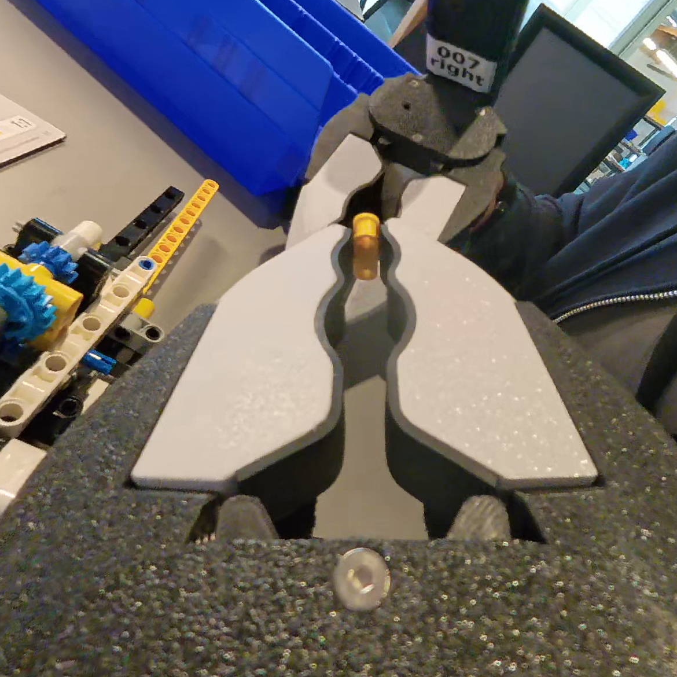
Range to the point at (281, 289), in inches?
3.9 in
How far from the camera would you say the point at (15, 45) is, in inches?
10.4 in
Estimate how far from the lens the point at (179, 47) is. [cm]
27.0 cm
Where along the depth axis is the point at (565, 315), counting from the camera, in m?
0.332 m
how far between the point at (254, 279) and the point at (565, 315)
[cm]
29.4 cm
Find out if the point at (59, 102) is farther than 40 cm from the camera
nope
